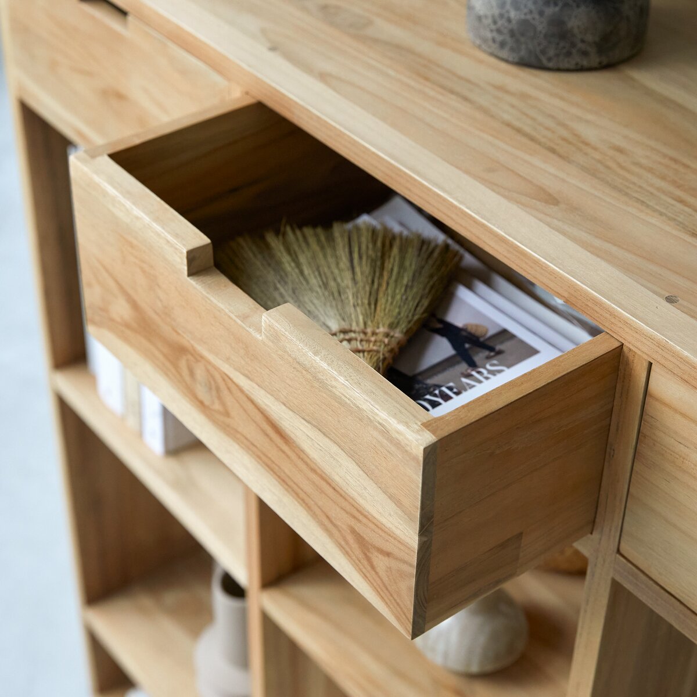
**Question:** Report the point-to-point distance between the white ceramic vase at (x=478, y=637) and the magazine at (x=488, y=281). Report lengths in m. Number only.
**Answer:** 0.31

**Question:** Estimate the camera's range to the white ceramic vase at (x=478, y=637). Report lengths in m. Number only.
**Answer:** 1.38

